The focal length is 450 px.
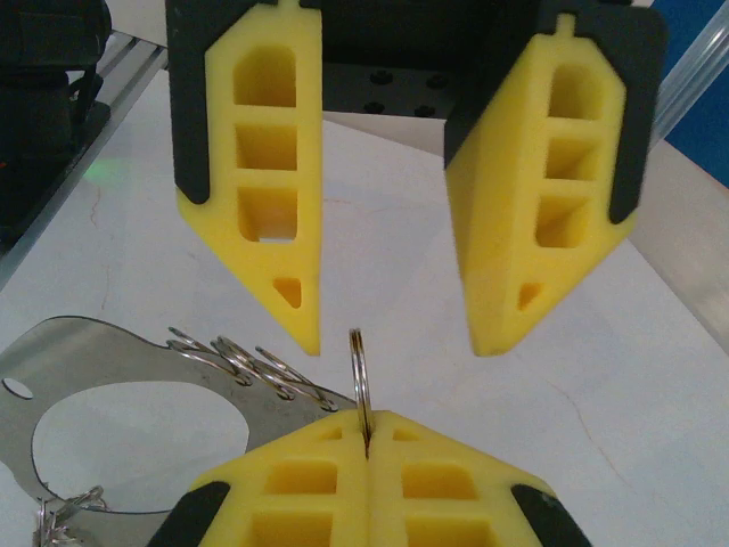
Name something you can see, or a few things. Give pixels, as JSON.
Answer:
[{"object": "flat metal plate", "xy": [92, 365]}, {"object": "keyring", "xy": [361, 369]}]

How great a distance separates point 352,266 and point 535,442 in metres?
0.198

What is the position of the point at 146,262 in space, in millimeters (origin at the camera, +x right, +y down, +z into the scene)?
(-151, -8, 311)

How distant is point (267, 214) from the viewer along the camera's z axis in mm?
88

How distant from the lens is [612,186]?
85 mm

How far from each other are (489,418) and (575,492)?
7.2 cm

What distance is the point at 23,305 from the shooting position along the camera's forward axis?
0.255 m

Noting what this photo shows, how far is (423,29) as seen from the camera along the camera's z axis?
0.341 feet

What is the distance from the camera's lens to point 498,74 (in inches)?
3.81

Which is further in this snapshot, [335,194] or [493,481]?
[335,194]

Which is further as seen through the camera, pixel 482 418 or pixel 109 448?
pixel 482 418

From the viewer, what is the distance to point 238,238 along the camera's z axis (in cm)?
8.0

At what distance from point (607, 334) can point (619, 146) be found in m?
0.441

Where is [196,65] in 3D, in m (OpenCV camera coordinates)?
(-0.028, -0.035, 0.074)

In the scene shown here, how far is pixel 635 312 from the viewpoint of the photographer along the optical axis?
51.9 centimetres

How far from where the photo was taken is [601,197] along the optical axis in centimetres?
8.5

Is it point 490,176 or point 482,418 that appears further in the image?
point 482,418

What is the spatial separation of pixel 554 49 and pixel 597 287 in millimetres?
519
